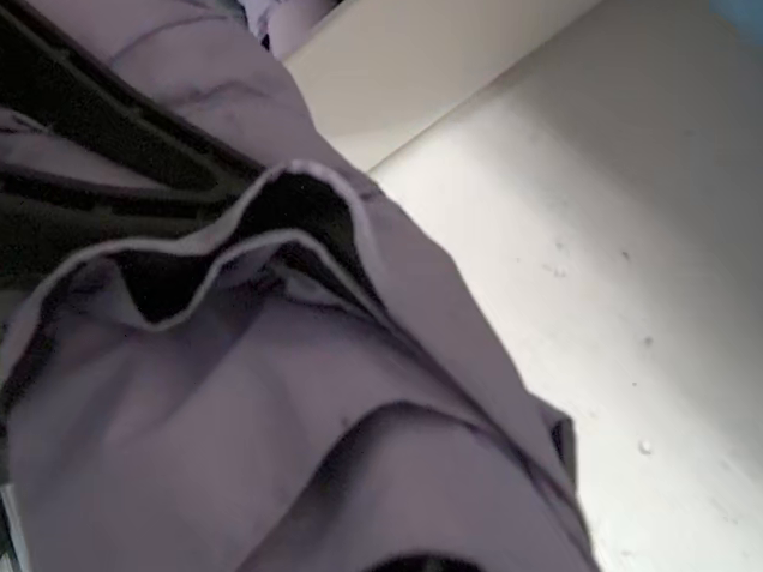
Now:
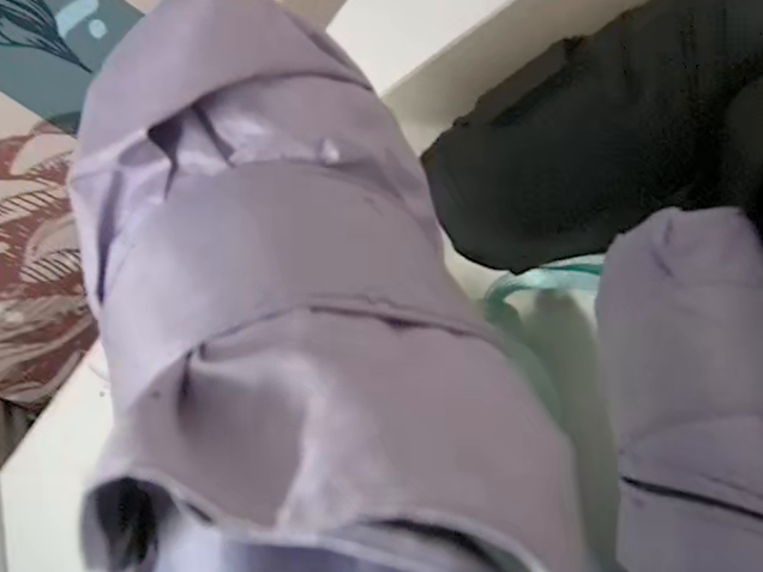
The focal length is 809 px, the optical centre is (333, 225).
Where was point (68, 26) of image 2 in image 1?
out of view
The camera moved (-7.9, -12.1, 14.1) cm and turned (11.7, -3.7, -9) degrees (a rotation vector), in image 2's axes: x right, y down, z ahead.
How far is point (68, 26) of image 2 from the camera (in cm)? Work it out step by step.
Same point in image 1: out of view, so can't triangulate
Depth: about 48.1 cm
